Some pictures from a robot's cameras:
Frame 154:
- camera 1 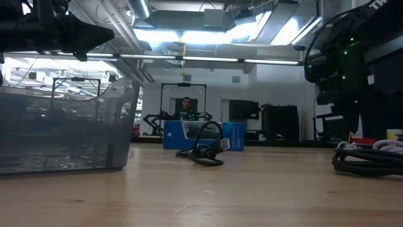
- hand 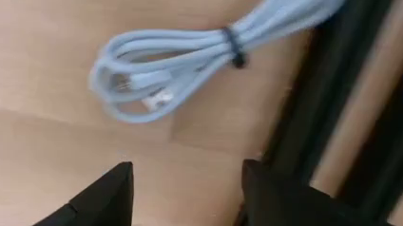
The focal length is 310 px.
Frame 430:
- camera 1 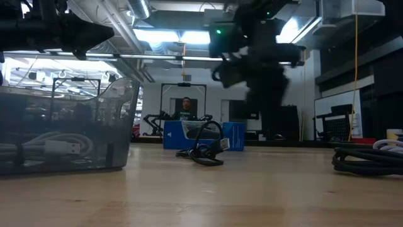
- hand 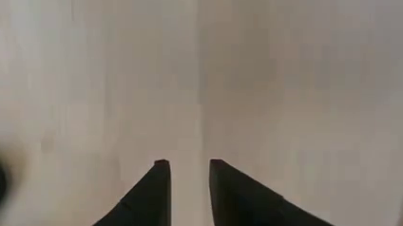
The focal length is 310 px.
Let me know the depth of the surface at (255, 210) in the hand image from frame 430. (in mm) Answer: Approximately 72 mm
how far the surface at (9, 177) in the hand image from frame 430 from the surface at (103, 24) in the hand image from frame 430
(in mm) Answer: Approximately 121 mm
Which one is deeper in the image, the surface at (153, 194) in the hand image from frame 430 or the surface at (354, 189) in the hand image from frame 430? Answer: The surface at (354, 189) in the hand image from frame 430
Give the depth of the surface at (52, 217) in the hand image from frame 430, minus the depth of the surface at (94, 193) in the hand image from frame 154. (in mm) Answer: 116 mm
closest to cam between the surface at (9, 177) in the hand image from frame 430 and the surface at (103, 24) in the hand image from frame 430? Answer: The surface at (103, 24) in the hand image from frame 430
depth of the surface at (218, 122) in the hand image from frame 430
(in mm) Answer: Approximately 154 mm
